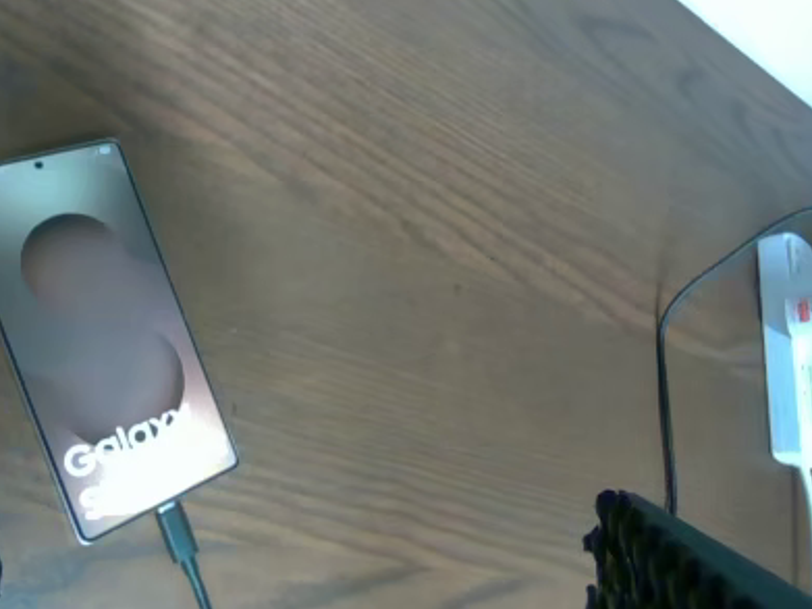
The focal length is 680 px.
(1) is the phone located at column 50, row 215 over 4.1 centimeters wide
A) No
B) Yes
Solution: B) Yes
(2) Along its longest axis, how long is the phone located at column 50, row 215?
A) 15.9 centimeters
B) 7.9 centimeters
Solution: A) 15.9 centimeters
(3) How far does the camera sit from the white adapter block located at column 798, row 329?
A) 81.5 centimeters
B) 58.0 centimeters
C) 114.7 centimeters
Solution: B) 58.0 centimeters
